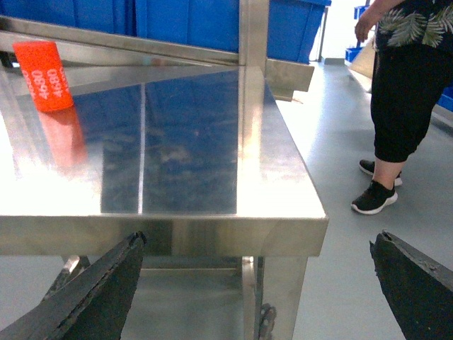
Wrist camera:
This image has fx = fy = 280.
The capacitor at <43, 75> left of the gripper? Yep.
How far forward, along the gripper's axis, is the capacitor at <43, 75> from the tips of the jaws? 30 centimeters.
